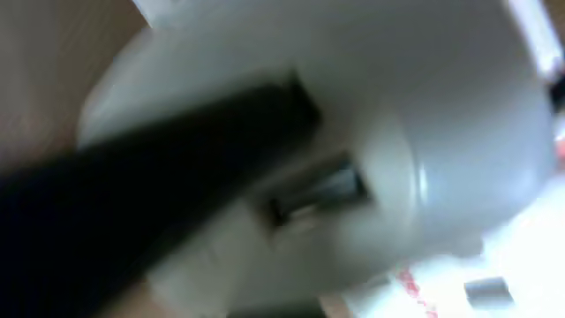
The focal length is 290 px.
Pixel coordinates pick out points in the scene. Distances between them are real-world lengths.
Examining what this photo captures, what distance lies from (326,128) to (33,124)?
0.501 feet

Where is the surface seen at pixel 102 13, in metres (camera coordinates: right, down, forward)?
(-0.063, -0.051, 0.101)

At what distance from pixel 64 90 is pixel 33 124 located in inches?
1.36

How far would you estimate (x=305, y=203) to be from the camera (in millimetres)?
61

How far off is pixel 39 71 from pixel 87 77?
1.12 inches

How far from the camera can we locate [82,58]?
112mm

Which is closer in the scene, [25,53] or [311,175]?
[311,175]

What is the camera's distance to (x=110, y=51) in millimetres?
106

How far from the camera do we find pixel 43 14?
11.0cm

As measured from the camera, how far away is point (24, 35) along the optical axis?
118mm

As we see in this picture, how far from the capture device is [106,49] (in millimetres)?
106

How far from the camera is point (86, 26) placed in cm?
10.5

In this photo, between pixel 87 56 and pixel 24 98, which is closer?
pixel 87 56

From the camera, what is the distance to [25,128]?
0.14 meters

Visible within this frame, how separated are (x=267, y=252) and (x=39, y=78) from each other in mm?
133

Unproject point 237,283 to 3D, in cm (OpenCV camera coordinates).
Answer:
(-0.9, 2.7, 6.1)

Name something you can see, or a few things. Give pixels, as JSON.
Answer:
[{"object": "charger", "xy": [441, 115]}]

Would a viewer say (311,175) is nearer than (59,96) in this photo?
Yes
